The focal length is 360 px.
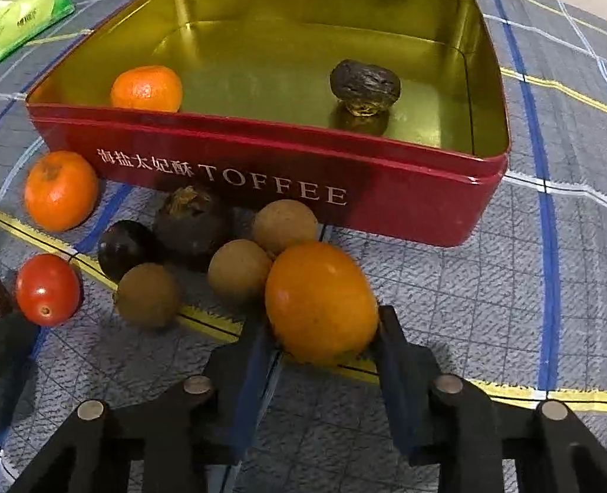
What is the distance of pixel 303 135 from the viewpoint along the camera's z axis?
11.3cm

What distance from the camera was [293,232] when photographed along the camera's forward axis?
12.9cm

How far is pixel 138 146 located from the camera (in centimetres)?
14.0

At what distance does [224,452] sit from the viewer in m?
0.07

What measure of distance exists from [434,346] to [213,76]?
0.20m

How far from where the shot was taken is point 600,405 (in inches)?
3.94

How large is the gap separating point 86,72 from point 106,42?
0.03 metres

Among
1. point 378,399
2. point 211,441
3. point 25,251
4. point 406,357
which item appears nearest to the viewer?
point 211,441

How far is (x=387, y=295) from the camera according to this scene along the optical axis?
13.5 centimetres

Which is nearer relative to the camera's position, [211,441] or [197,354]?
[211,441]

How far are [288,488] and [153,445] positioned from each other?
0.206ft

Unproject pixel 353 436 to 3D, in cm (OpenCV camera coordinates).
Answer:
(1.6, 6.4, 11.0)

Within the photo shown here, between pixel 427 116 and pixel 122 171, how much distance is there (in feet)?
0.54

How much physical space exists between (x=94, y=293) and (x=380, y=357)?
12.1cm

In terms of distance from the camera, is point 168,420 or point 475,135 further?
point 475,135

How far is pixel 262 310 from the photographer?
0.377ft

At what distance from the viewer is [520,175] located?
161 mm

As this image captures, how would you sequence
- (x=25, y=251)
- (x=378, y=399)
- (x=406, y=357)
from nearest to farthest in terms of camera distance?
(x=406, y=357)
(x=378, y=399)
(x=25, y=251)

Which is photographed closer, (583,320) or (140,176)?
(583,320)

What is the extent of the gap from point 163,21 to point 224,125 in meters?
0.20

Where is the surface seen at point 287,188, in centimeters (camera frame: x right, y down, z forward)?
(-0.6, -2.2, 13.8)

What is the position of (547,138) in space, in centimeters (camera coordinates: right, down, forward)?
(14.6, -6.3, 17.5)

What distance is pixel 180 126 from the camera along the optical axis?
12.4cm
